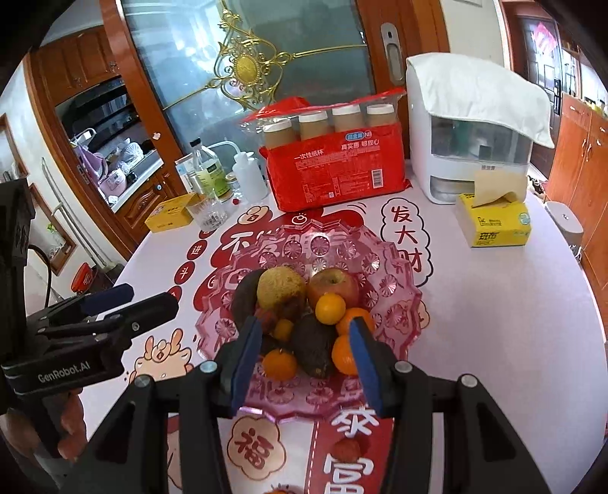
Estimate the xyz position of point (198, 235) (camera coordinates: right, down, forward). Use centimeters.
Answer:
(-26.9, -6.7, 54.0)

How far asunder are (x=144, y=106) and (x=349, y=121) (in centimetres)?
62.7

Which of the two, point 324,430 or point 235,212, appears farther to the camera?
point 235,212

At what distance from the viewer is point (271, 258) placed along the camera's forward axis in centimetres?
35.5

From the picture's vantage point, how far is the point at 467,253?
0.318 m

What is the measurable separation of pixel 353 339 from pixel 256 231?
0.412 metres

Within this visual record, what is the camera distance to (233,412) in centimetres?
6.3

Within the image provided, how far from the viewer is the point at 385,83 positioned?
39.0 cm

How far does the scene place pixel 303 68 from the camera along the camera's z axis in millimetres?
407

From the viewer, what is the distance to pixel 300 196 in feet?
1.491

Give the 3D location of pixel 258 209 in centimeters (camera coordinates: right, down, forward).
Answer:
(-11.1, -12.6, 54.1)

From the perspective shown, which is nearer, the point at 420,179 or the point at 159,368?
the point at 159,368

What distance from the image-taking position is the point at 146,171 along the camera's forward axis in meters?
1.298

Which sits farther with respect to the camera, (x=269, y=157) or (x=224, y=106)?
(x=224, y=106)

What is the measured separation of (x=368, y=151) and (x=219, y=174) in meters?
0.390

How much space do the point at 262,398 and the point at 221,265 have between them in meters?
0.294

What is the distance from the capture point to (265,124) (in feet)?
1.221

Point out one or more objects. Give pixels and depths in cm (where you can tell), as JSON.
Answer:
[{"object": "red lychee-like fruit", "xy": [346, 450], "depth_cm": 17.5}, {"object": "pink glass bowl", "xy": [399, 304]}]
